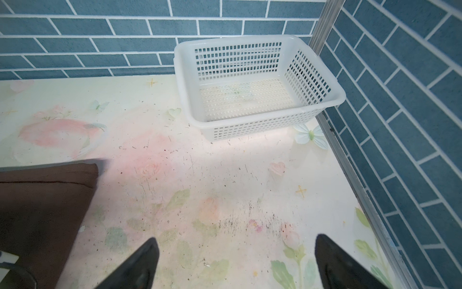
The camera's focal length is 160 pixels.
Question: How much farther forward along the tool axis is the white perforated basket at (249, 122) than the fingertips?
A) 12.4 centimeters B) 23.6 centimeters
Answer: B

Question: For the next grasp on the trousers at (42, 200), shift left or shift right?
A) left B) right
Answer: A

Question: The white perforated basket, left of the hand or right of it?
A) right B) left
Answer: A

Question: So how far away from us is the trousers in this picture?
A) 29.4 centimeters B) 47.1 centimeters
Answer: A

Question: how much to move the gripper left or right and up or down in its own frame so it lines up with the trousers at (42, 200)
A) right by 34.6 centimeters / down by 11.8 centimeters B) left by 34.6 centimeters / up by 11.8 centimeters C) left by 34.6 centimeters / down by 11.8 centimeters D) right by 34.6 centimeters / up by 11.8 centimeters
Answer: C

